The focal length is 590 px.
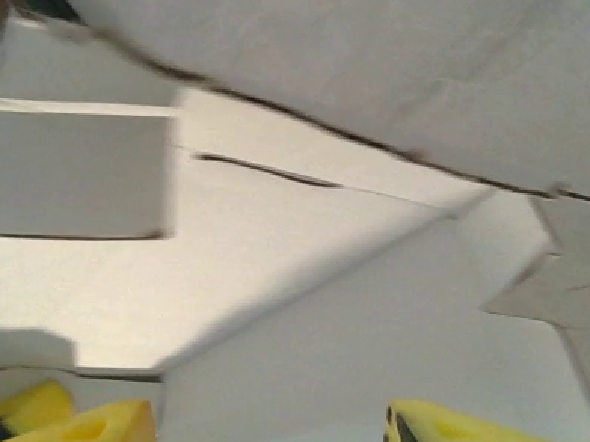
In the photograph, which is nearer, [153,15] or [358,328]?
[358,328]

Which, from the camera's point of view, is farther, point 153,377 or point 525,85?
point 153,377

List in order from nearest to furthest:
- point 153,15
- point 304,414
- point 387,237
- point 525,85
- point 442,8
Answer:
point 387,237 → point 304,414 → point 525,85 → point 442,8 → point 153,15

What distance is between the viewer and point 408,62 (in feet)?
0.975

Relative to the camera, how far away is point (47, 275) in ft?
0.627

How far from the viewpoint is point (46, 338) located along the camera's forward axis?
9.11 inches

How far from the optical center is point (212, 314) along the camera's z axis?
22.7 cm

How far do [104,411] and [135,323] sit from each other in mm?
150

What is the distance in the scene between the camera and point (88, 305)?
0.213m

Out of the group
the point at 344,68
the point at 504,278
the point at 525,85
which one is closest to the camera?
the point at 504,278

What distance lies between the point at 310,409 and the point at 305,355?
2.0 centimetres

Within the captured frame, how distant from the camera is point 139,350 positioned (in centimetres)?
25.4

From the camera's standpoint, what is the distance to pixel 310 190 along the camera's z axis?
0.151 m

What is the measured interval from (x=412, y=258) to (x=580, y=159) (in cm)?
11.8

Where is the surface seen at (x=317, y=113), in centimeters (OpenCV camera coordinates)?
(1.3, -6.1, 33.9)

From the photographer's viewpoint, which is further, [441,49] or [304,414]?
[441,49]

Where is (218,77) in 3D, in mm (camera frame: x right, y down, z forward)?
(-51, -94, 386)

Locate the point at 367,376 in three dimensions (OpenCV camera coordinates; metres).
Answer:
(0.023, 0.051, 0.198)

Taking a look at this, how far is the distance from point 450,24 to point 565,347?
6.08 inches

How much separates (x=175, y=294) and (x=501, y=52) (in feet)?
0.583

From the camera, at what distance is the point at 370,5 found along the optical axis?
307mm

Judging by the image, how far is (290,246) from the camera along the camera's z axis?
0.181 metres

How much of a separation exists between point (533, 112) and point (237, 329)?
0.157 meters
